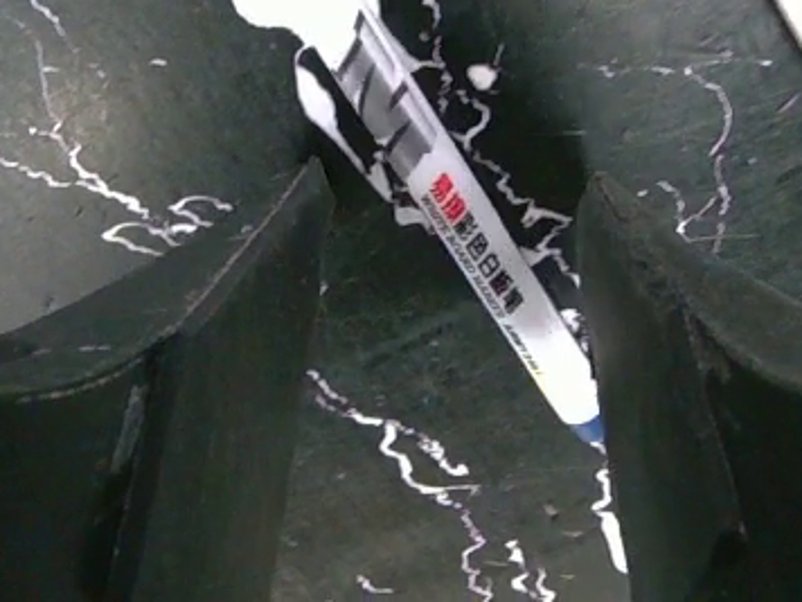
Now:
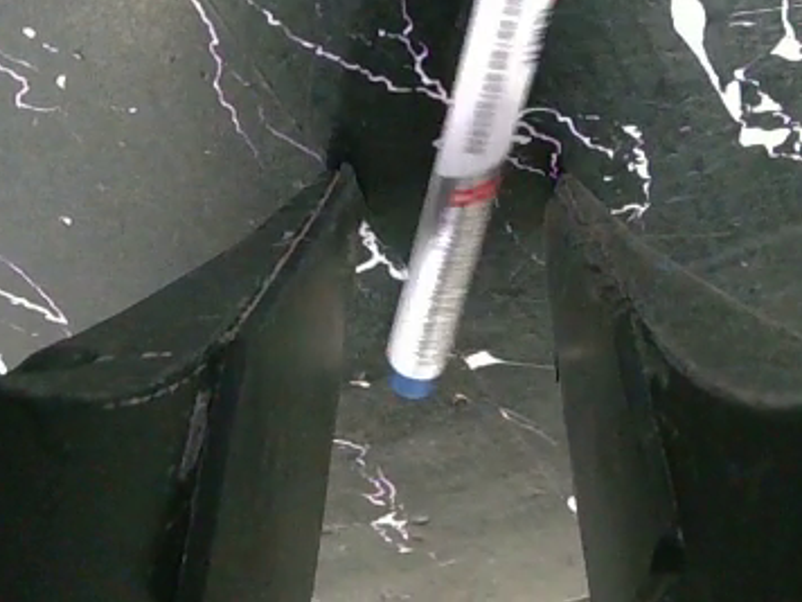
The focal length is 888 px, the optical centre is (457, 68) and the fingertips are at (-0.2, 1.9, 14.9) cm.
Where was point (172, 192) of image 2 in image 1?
out of view
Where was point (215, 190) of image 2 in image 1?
out of view
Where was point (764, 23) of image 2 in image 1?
[390, 107]
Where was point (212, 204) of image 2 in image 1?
out of view
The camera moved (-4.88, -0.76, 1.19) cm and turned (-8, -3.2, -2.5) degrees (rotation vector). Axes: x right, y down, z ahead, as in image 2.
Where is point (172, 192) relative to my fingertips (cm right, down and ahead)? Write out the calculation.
Same point in image 1: out of view, so can't triangulate
Depth by eye: about 14.9 cm
Right of the camera = (x - centre x) * depth / focal length = (172 - 457) * 14.9 / 888 = -4.8 cm
Down from the camera = (y - centre y) * depth / focal length = (192 - 68) * 14.9 / 888 = 2.1 cm
From the fingertips = (right, down, depth) - fingertips = (-4.8, 2.1, 14.9) - (-0.2, 1.9, 14.9) = (-4.6, 0.2, 0.0) cm
Between the fingers? maybe
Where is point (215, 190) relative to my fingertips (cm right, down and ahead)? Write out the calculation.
Same point in image 1: out of view, so can't triangulate
Depth by eye: about 14.9 cm
Right of the camera = (x - centre x) * depth / focal length = (215 - 457) * 14.9 / 888 = -4.1 cm
Down from the camera = (y - centre y) * depth / focal length = (190 - 68) * 14.9 / 888 = 2.0 cm
From the fingertips = (right, down, depth) - fingertips = (-4.1, 2.0, 14.9) - (-0.2, 1.9, 14.9) = (-3.9, 0.1, 0.0) cm
Between the fingers? maybe
